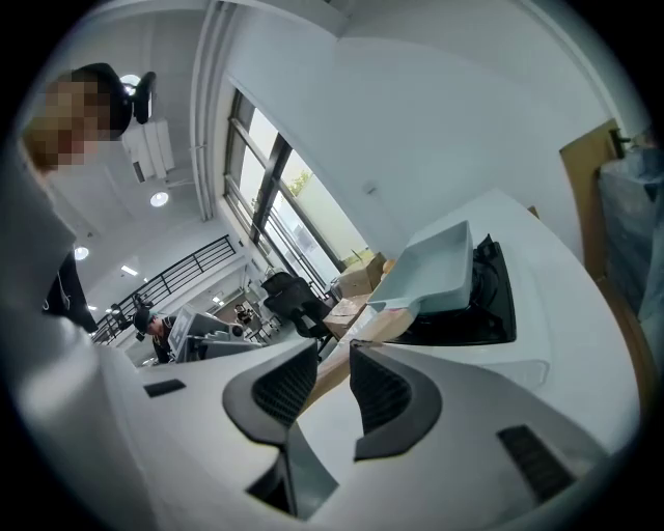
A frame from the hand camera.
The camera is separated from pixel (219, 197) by 4.28 m.
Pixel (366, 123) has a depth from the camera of 0.96 m.
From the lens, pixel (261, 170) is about 2.60 m away.
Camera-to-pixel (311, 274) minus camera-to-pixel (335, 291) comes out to 1.44 m.
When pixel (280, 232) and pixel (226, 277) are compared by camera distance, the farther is pixel (226, 277).
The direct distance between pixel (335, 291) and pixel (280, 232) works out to 1.99 m.
